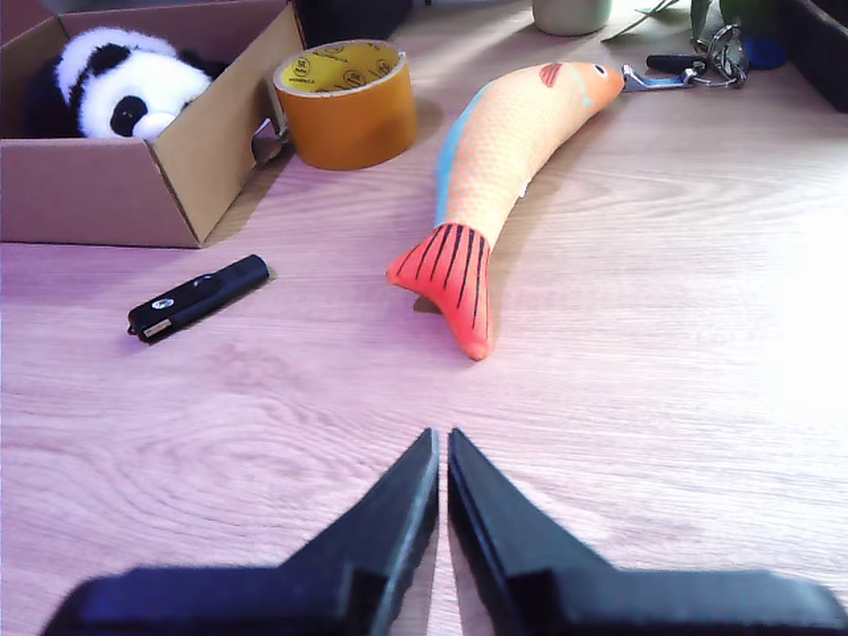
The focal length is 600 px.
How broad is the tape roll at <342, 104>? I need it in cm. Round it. About 8 centimetres
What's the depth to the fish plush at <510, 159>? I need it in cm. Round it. About 30 centimetres
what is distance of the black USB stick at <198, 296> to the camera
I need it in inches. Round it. About 12 inches
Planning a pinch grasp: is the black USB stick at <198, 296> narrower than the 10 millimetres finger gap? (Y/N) N
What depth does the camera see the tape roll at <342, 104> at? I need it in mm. About 359 millimetres
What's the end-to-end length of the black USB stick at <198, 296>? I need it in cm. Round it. About 7 centimetres
